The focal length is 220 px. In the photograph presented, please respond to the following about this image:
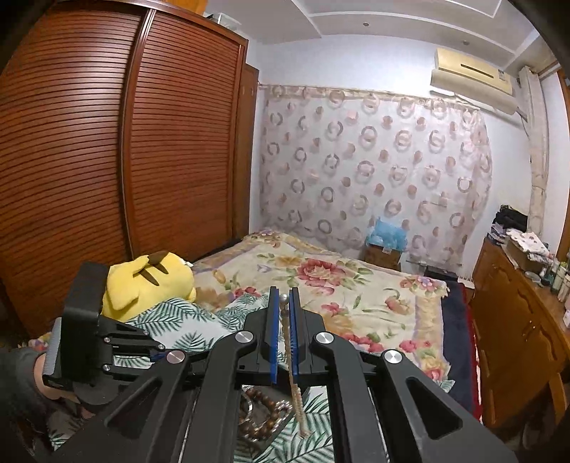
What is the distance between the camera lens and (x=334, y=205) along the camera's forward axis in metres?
2.063

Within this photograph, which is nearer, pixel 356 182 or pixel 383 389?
pixel 383 389

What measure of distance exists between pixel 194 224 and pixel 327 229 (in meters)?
1.378

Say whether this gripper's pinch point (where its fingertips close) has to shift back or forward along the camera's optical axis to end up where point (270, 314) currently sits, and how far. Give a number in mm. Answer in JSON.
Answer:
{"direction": "back", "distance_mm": 37}

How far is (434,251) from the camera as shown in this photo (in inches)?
66.02

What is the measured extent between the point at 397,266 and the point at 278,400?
1.719 m

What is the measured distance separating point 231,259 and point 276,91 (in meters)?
1.855

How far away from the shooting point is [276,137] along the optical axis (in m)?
2.109

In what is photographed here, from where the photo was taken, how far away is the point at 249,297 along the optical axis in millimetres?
943

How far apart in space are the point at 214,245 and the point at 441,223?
1872mm

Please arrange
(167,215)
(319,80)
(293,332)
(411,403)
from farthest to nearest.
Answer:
(319,80) → (167,215) → (293,332) → (411,403)

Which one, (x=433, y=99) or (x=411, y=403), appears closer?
(x=411, y=403)

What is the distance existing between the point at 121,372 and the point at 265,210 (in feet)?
7.775

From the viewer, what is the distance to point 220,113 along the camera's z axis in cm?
108.9

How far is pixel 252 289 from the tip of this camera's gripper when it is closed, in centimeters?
92.8

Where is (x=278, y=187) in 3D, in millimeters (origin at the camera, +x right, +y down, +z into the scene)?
(-54, -553, 2282)

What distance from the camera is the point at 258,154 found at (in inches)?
88.79

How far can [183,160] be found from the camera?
97.6 cm

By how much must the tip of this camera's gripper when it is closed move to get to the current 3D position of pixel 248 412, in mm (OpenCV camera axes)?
(-50, 203, 104)

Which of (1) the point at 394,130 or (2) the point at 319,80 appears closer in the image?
(1) the point at 394,130

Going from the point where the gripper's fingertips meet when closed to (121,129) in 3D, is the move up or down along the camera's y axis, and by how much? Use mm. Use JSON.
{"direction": "up", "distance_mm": 493}

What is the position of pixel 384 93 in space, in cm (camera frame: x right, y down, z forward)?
(90.5, -131.1, 149.1)

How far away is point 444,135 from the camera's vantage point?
1.354 meters

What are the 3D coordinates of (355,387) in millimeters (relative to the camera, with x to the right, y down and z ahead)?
(22, 45, 53)

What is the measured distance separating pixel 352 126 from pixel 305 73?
77.9 centimetres

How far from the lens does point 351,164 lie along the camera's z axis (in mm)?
1869

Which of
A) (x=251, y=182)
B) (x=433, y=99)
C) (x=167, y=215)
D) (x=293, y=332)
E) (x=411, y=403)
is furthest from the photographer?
(x=251, y=182)
